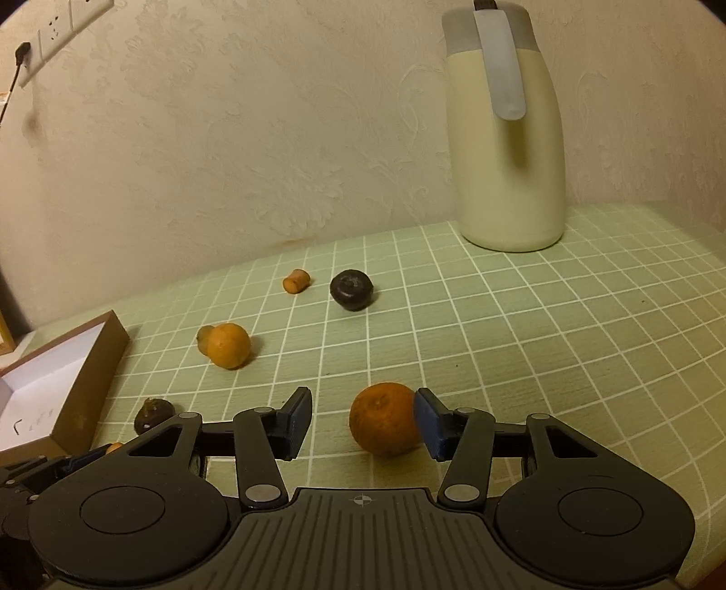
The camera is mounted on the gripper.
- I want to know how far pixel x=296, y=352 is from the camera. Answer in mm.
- 283 millimetres
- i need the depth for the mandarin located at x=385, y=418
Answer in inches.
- 6.8 inches
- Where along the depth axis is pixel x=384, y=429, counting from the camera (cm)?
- 17.1 centimetres
